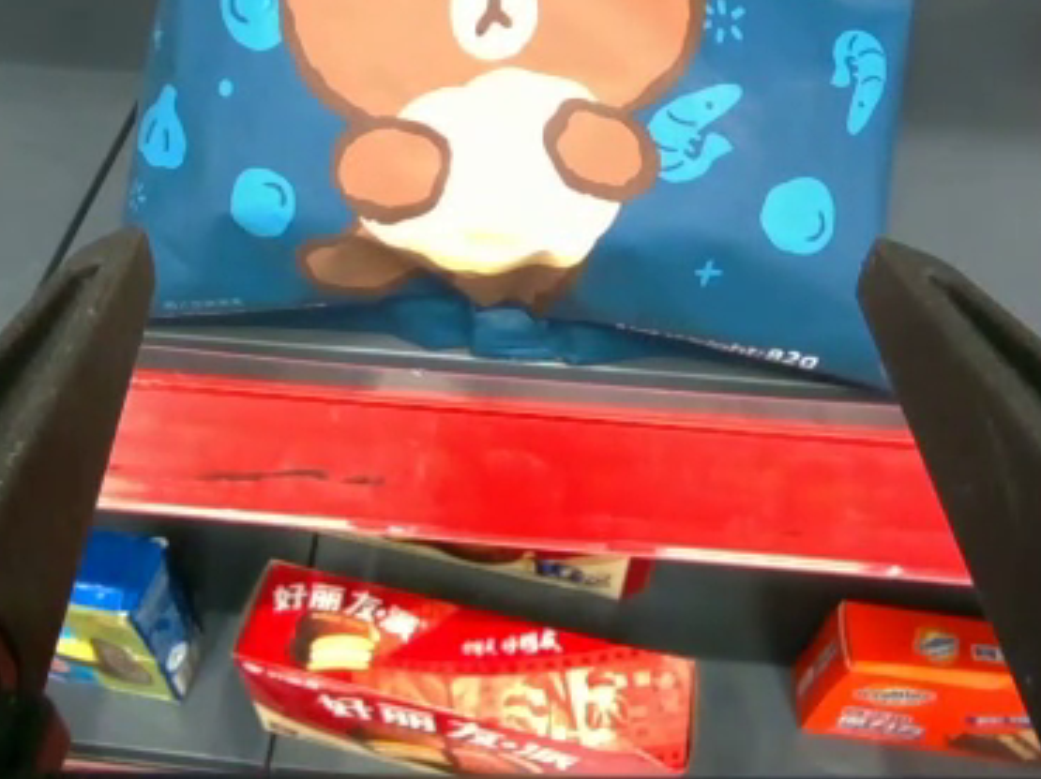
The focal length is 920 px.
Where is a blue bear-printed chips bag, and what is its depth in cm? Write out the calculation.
Pixel: (530, 35)
Opposite edges: (157, 30), (895, 84)
Apparent size = sqrt((895 - 157)^2 + (84 - 30)^2) = 740 px
Real size: about 16.4 cm
Distance from the camera = focal length * real size / apparent size = 920 * 16.4 / 740 = 20.4 cm
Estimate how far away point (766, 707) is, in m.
0.581
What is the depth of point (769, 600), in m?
0.621
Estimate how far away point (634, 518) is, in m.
0.239
